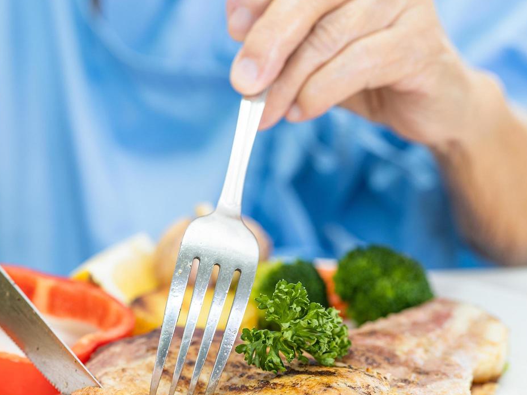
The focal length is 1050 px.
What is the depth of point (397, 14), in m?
0.474
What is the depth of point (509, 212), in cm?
65.9
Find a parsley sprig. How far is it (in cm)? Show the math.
Pixel: (294, 331)
Edges: (240, 336), (346, 327)
Size in the image = √((346 − 240)² + (336 − 327)²) = 106 px
True size ≈ 3.7 cm
Depth = focal length × true size ÷ size in the image = 1050 × 3.7 ÷ 106 = 36.7 cm
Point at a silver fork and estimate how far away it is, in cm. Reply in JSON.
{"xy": [212, 252], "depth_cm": 38.9}
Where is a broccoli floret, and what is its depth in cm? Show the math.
Pixel: (380, 283)
Edges: (333, 280), (429, 284)
Size in the image = √((429 − 333)² + (284 − 280)²) = 96 px
True size ≈ 4.6 cm
Depth = focal length × true size ÷ size in the image = 1050 × 4.6 ÷ 96 = 50.3 cm
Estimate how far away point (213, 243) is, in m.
0.392
